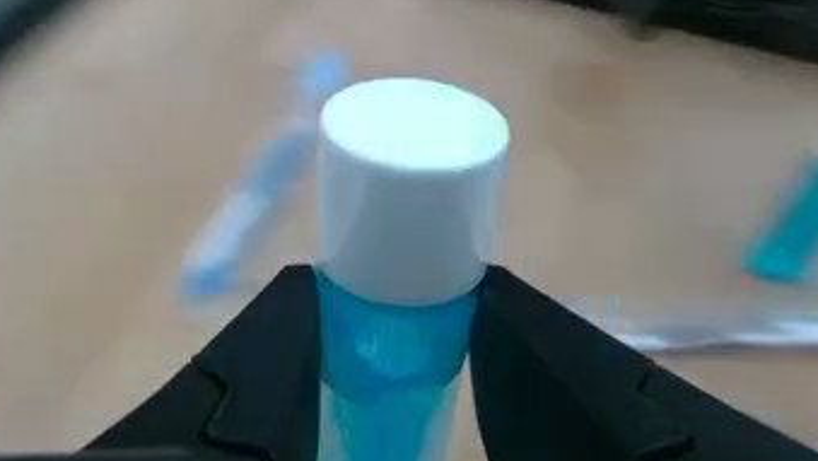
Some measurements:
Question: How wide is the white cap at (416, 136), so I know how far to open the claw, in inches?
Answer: 0.8 inches

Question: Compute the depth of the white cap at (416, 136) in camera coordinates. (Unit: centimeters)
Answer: 8.4 centimeters

